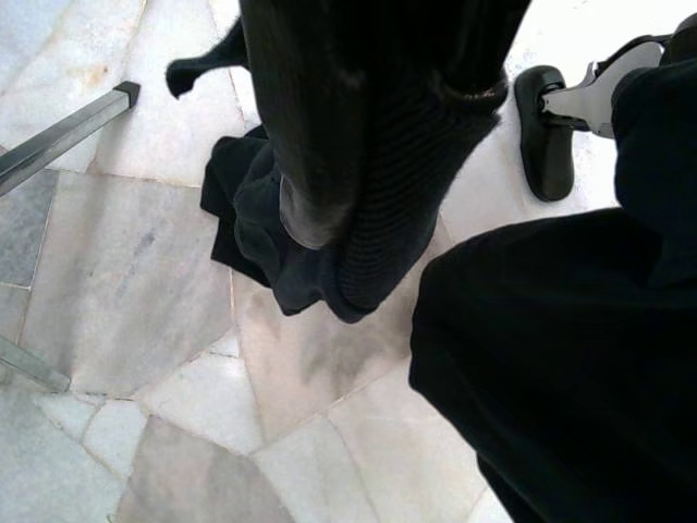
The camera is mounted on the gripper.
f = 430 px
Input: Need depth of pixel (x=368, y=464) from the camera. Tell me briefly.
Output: About 663 millimeters.
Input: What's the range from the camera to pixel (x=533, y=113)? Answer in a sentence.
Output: The camera is 612 millimeters from pixel (x=533, y=113).
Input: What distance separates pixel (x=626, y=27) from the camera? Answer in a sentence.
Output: The camera is 640 millimeters from pixel (x=626, y=27).
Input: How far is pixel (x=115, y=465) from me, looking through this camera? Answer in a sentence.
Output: It's roughly 645 millimeters from the lens.
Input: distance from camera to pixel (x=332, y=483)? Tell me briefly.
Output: Around 662 millimeters.
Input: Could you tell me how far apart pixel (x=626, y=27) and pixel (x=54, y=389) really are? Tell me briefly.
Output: approx 996 millimeters
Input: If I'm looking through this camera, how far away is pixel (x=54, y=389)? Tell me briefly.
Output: Approximately 628 millimeters.
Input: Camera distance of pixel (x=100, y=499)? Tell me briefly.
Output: 648 millimeters, roughly.
